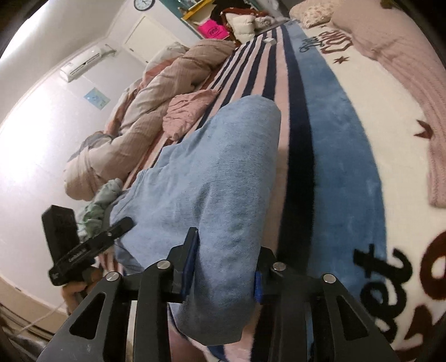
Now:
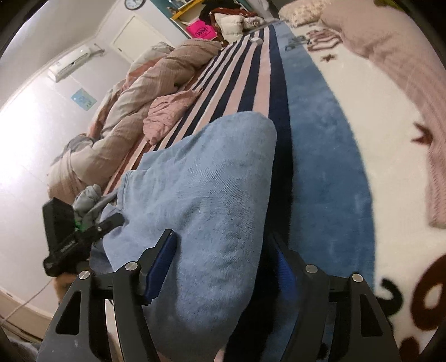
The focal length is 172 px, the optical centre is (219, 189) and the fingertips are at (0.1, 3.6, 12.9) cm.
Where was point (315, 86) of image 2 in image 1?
[330, 87]
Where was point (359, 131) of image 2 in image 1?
[370, 127]
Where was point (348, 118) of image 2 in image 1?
[360, 115]
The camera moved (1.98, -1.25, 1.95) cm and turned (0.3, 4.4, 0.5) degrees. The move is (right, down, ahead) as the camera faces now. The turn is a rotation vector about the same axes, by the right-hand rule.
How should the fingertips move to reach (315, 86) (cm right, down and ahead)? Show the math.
Same point in image 1: (330, 87)
Lens distortion: too large to triangulate
Depth by eye ≈ 18.7 cm
Right of the camera ≈ 14.0 cm
Down from the camera ≈ -15.0 cm
From the fingertips = (right, down, depth) - fingertips = (14.0, -15.0, 18.7) - (0.1, 3.6, 12.9) = (13.9, -18.6, 5.8) cm
Between the fingers? no
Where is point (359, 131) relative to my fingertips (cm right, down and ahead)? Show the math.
Same point in image 1: (370, 127)
Lens distortion: too large to triangulate
Depth by eye ≈ 11.5 cm
Right of the camera ≈ 13.4 cm
Down from the camera ≈ -5.5 cm
From the fingertips = (right, down, depth) - fingertips = (13.4, -5.5, 11.5) - (0.1, 3.6, 12.9) = (13.3, -9.1, -1.4) cm
Between the fingers? no
